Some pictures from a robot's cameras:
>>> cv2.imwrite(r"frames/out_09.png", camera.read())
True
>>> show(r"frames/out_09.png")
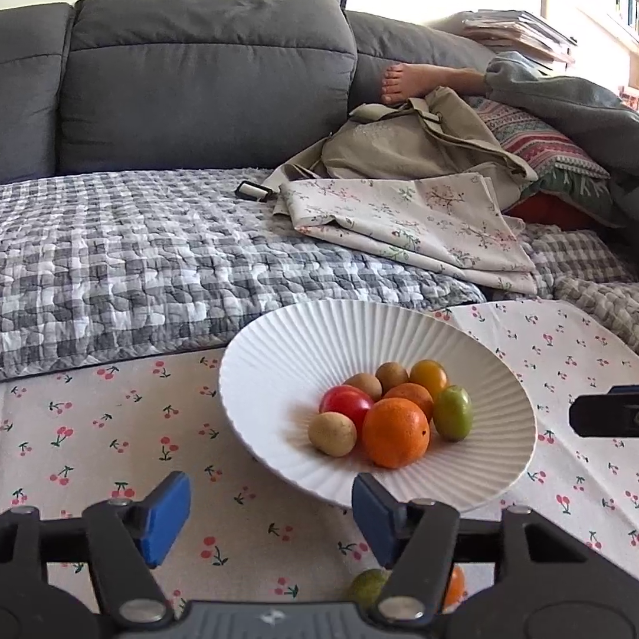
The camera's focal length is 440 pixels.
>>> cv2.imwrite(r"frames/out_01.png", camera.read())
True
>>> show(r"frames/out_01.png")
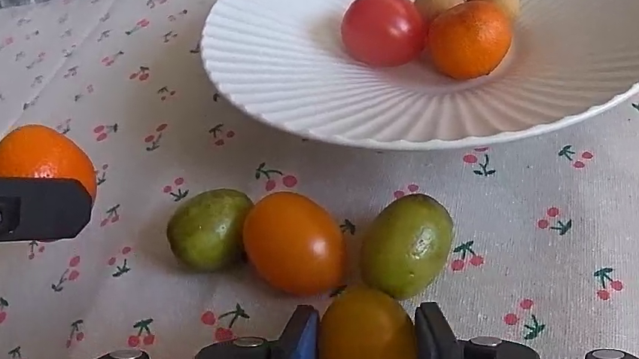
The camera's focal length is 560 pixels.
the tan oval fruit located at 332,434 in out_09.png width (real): 28 millimeters
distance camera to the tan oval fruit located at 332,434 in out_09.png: 246 millimeters
